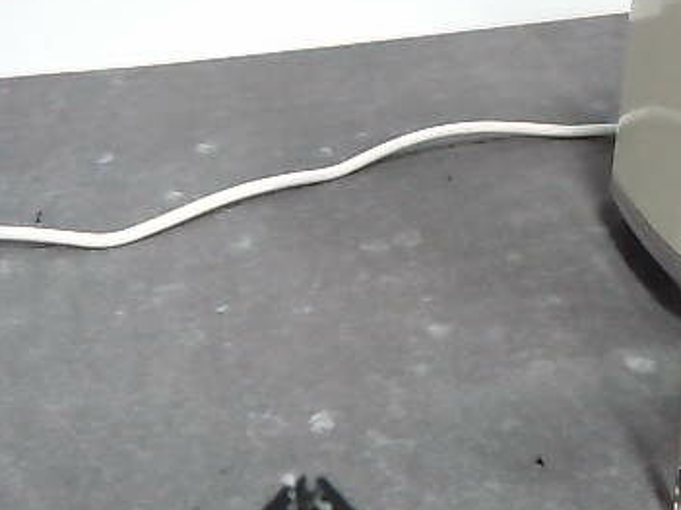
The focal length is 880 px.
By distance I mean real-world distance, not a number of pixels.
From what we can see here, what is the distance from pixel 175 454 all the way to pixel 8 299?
0.505ft

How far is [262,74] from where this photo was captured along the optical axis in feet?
2.28

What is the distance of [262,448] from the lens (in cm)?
31.2

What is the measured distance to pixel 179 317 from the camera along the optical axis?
15.56 inches

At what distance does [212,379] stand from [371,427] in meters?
0.07

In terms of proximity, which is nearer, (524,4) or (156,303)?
(156,303)

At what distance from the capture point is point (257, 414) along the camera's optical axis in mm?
330

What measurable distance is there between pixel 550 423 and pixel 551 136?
272 mm

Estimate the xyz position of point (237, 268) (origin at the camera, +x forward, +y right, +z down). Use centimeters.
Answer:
(43.0, -5.0, 0.7)

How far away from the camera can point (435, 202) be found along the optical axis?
0.48 m

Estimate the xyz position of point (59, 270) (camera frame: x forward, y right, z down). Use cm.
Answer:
(44.0, -14.2, 0.8)

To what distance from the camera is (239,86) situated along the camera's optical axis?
0.68 metres

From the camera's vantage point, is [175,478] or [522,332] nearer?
[175,478]

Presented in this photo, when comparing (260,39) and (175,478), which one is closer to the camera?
(175,478)

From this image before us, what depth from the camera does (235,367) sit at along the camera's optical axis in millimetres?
357

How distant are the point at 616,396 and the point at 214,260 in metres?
0.21

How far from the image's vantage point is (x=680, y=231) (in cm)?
35.5

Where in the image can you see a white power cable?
[200, 206]
